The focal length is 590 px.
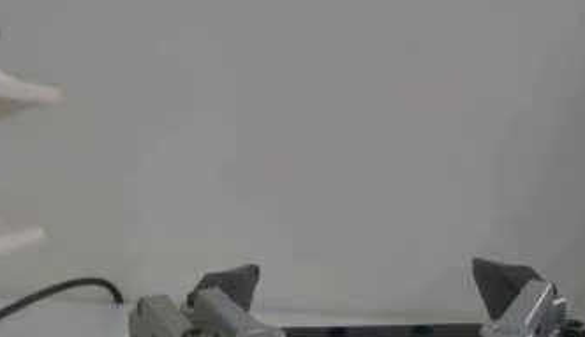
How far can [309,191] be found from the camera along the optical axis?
0.606 m

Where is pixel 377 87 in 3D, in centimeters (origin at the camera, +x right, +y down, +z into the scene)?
(9.1, -8.5, 60.4)

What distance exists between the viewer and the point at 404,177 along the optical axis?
61.0cm

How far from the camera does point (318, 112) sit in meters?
0.603

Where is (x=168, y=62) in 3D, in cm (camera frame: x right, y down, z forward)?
(-12.2, -10.5, 59.5)

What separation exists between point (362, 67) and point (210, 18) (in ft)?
0.529

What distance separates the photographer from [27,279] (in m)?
0.601

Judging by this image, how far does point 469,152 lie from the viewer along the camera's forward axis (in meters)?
0.613

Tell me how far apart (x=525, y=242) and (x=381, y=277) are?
166mm

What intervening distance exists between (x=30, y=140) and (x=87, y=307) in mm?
170

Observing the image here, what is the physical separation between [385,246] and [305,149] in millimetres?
132

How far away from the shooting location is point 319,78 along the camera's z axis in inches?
23.67

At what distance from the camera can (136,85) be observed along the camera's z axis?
595 millimetres

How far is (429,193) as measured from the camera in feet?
2.009

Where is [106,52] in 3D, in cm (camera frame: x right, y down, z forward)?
(-18.1, -11.5, 59.3)

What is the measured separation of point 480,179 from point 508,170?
0.034 meters

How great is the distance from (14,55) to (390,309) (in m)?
0.453

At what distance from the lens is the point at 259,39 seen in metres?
0.596
